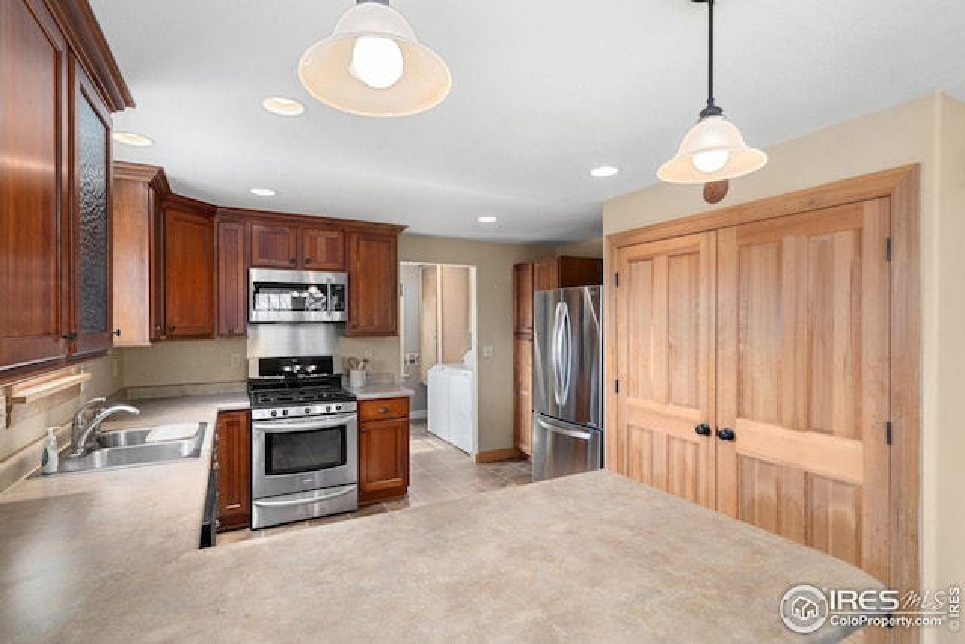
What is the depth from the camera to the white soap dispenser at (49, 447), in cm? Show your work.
Opposite edges: (51, 427), (49, 474)
True size across the line of sight ≈ 18.9 cm
Apparent size = √((51 - 49)² + (474 - 427)²) = 47 px
Focal length ≈ 470 px
Depth = focal length × true size / apparent size = 470 × 18.9 / 47 = 189.0 cm
